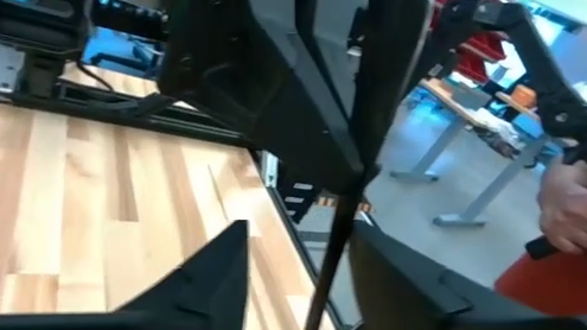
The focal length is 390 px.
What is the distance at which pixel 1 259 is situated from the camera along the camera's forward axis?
13.59 inches

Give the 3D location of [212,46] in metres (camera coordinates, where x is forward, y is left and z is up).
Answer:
(0.128, 0.027, 0.040)

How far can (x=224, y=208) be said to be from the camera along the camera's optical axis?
0.575 m

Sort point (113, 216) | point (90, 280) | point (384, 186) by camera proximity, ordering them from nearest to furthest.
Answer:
point (90, 280) → point (113, 216) → point (384, 186)

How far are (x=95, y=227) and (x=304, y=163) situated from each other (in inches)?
15.74

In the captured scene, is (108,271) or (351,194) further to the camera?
(108,271)

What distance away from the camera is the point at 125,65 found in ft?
8.086

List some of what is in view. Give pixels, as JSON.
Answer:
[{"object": "dark fork", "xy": [337, 249]}]

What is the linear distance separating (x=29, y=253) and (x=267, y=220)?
0.328 meters

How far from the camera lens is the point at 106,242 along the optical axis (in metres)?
0.419

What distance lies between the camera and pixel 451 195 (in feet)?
12.019

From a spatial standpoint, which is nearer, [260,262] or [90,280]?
[90,280]

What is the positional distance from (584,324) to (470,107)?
127.14 inches

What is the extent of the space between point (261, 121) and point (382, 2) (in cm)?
4.8

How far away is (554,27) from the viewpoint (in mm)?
4673

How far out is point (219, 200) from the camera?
0.586m

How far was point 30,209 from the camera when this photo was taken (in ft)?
1.320

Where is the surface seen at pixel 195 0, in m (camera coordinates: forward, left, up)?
(0.117, 0.031, 0.051)
